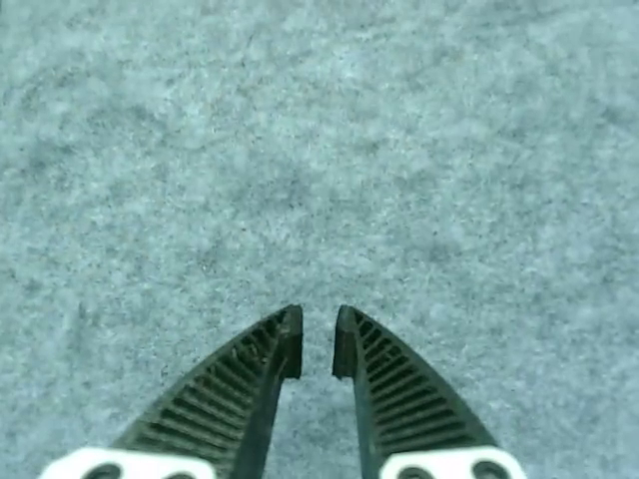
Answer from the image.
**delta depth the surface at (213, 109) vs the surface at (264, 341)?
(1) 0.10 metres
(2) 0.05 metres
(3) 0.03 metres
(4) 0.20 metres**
2

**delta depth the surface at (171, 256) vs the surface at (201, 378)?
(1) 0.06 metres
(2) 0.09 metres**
1

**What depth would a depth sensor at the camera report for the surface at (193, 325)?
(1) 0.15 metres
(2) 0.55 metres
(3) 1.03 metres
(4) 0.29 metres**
1

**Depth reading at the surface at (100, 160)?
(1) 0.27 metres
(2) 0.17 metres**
2

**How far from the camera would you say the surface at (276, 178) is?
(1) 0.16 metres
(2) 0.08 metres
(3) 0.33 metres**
1

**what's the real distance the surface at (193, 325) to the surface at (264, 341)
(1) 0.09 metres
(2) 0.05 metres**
2

